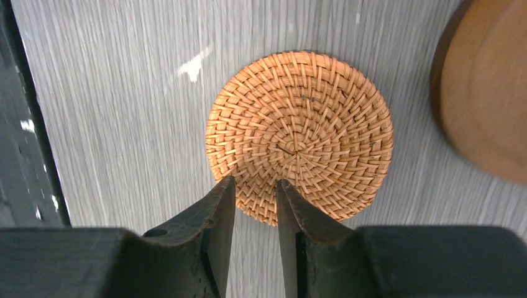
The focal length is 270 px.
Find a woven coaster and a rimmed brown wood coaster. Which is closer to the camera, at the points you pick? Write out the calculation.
Woven coaster: pixel (299, 123), depth ≈ 13.7 cm
Rimmed brown wood coaster: pixel (480, 59), depth ≈ 11.1 cm
Depths: 11.1 < 13.7
Closer: rimmed brown wood coaster
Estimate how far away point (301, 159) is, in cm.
14.3
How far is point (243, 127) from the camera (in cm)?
14.2
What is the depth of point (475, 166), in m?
0.136
